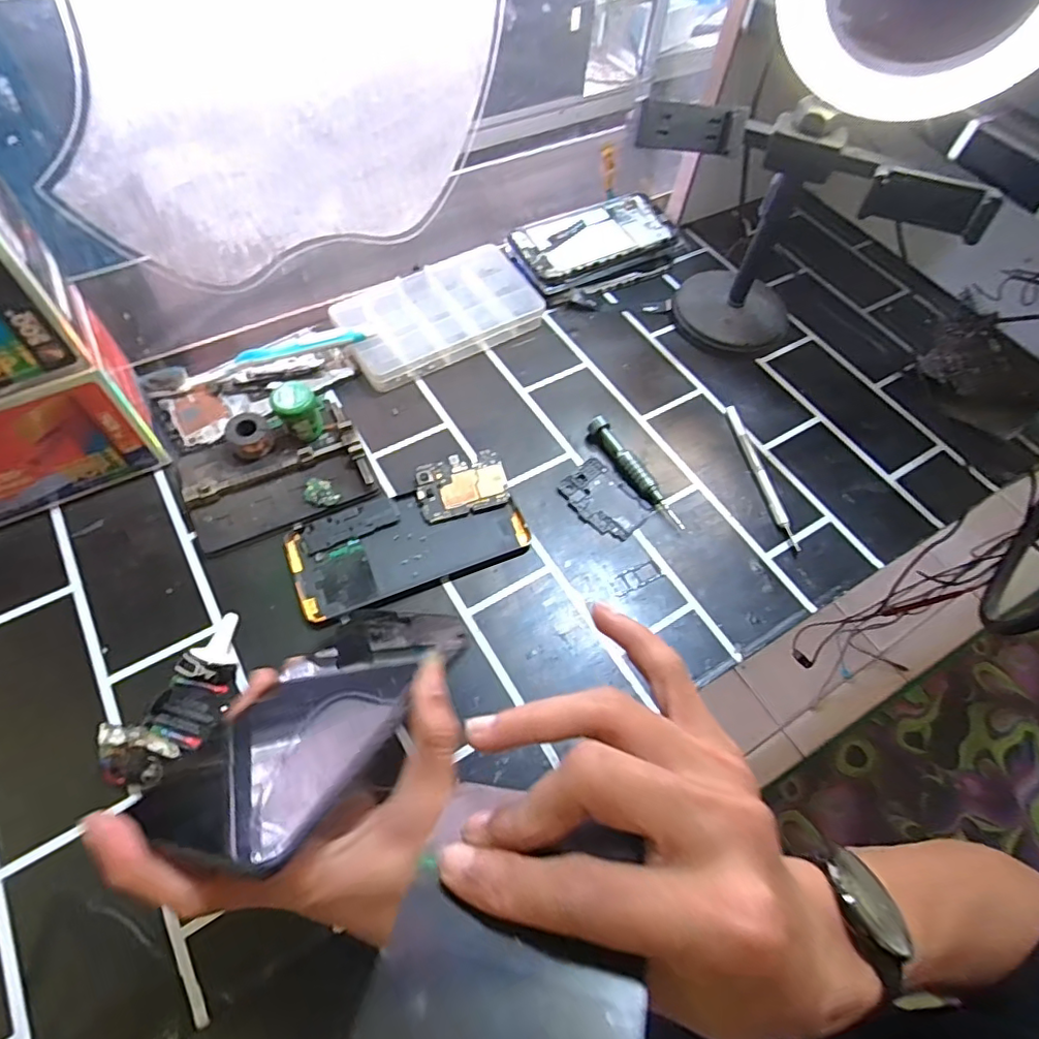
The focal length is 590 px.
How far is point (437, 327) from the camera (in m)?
0.513
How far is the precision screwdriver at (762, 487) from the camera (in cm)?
46.8
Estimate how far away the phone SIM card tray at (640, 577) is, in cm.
41.7
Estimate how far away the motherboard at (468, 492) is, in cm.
43.8
